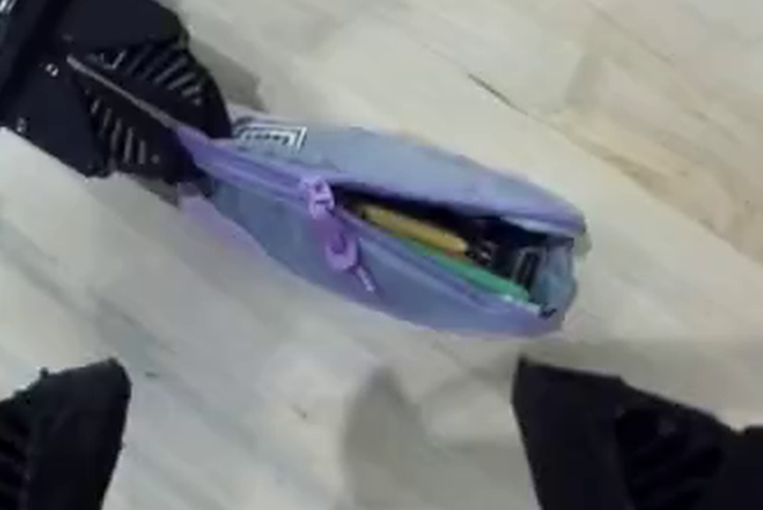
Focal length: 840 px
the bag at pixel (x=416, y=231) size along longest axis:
7.6 inches
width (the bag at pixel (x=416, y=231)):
3.2 inches
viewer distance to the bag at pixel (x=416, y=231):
15.6 inches
